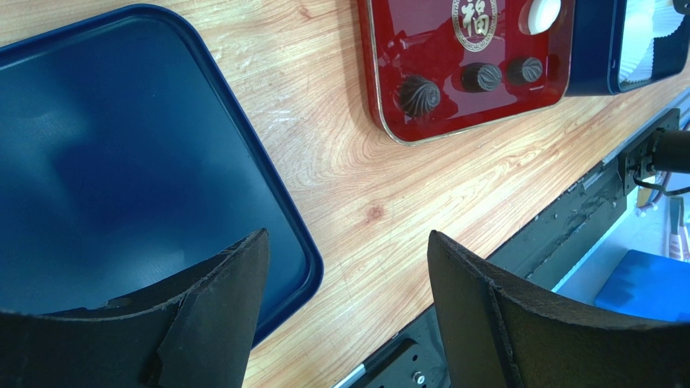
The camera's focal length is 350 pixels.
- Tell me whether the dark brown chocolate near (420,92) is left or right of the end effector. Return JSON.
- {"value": "right"}
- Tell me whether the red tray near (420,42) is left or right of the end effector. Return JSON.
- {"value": "right"}
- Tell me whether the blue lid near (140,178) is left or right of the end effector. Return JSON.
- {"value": "left"}
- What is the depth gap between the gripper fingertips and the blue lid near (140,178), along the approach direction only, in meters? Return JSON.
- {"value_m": 0.037}
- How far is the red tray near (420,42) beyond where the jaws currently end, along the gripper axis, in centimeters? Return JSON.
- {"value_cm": 16.9}
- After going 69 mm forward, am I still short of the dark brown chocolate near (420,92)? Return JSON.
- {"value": true}
